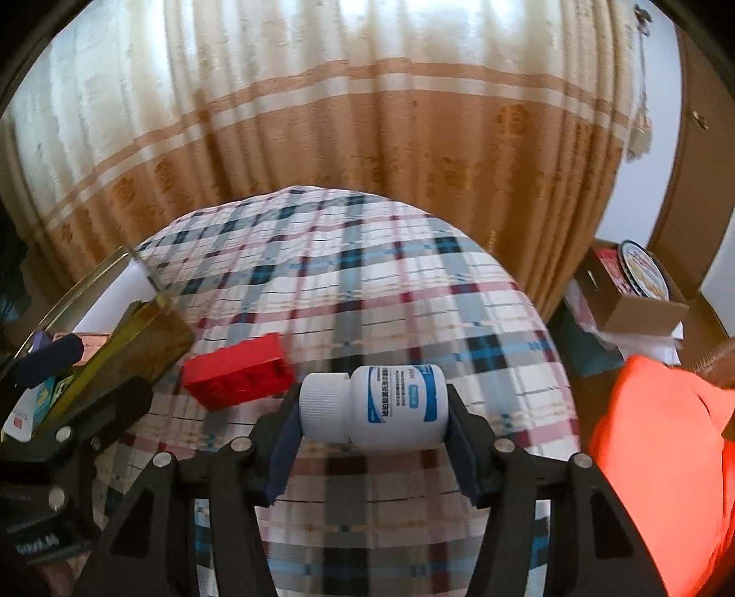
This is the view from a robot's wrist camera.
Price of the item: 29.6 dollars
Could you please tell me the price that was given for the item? 29.6 dollars
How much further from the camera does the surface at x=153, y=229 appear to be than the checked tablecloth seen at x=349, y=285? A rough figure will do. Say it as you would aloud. three hundred eighty-five millimetres
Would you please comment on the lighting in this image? The scene is fairly well lit, with the curtain looking brightest towards the top.
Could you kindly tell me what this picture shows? It shows a black gripper holding a white bottle with a blue and white label over a checked tablecloth, with a red block and an open box on the table and a curtain behind.
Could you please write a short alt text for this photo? A black gripper holds a white bottle above a table with a checked cloth.
